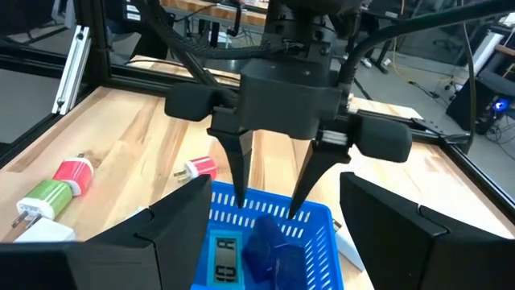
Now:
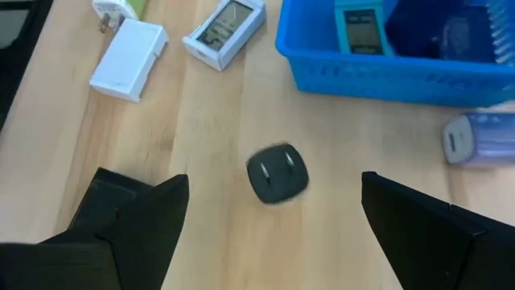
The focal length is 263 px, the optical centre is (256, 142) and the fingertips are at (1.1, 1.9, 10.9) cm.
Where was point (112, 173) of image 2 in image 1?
out of view
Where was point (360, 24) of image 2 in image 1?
[225, 249]
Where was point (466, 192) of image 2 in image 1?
out of view
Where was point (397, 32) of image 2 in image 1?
[249, 259]
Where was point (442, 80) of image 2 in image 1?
out of view
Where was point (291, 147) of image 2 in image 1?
out of view
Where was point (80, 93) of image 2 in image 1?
out of view
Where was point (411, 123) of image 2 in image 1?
out of view
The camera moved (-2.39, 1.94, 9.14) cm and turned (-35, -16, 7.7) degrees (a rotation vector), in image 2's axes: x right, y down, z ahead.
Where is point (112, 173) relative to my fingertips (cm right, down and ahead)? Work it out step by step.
In image 1: out of view, so can't triangulate
Estimated depth ≈ 16.6 cm
Right of the camera = (x - centre x) × depth / focal length = (112 - 256) × 16.6 / 263 = -9.1 cm
Down from the camera = (y - centre y) × depth / focal length = (173 - 142) × 16.6 / 263 = 2.0 cm
From the fingertips = (right, down, depth) - fingertips = (-9.1, 2.0, 16.6) - (1.1, 1.9, 10.9) = (-10.2, 0.1, 5.7) cm
Between the fingers? no
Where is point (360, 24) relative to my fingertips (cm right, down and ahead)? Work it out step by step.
In image 1: (225, 249)
Lens distortion: small
With the camera's turn undone = (225, 249) rotated by (35, 16, -7.7) degrees = (304, 80)
Disparity in x = 304 - 360 = -56 px
Pixels from centre = 304 - 256 = 48 px
Depth = (focal length × move right - pixels from centre × move ahead) / disparity = (263 × (-2.39) - 48 × 9.14) / (-56) = (-628.57 - 438.72) / (-56) = -1067.29 / (-56) = 19.1 cm
Right of the camera = (x - centre x) × depth / focal length = (360 - 256) × 19.1 / 263 = 7.6 cm
Down from the camera = (y - centre y) × depth / focal length = (24 - 142) × 19.1 / 263 = -8.6 cm
From the fingertips = (right, down, depth) - fingertips = (7.6, -8.6, 19.1) - (1.1, 1.9, 10.9) = (6.5, -10.5, 8.2) cm
Between the fingers? no
